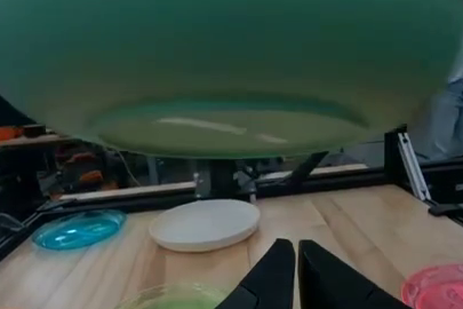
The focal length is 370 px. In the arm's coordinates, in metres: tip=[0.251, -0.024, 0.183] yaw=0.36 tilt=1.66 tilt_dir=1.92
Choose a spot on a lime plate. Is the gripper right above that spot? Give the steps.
Lime plate: at (168, 304)
Spot straight below the gripper: below the image
Offset right in the image ≈ -0.139 m
Offset up in the image ≈ 0.284 m
Image right, in the arm's axes = (cos(yaw), sin(yaw)) = (cos(0.36), sin(0.36)) = (0.936, 0.352)
Image up, in the arm's axes = (-sin(yaw), cos(yaw)) = (-0.352, 0.936)
Move = offset right × image right + offset up × image up = -0.139 × (0.936, 0.352) + 0.284 × (-0.352, 0.936) = (-0.230, 0.217) m
Target = tip + move = (0.251, -0.024) + (-0.230, 0.217) = (0.021, 0.193) m
Length of the move = √((-0.230)² + 0.217²) = 0.316 m
Lined up (within 0.02 m)? 0.316 ≥ 0.02, so no
